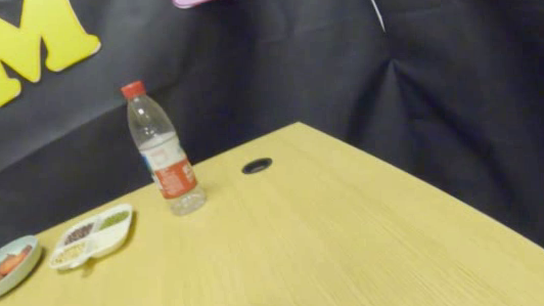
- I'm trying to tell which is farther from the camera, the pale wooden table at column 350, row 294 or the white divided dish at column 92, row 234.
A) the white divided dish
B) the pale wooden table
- A)
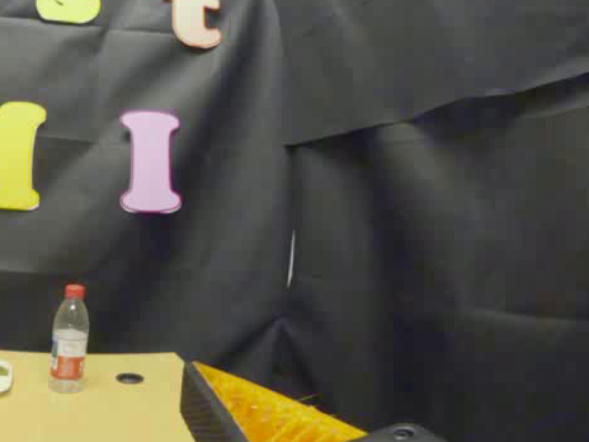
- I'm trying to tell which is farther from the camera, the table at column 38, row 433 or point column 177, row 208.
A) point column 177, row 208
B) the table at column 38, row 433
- A)
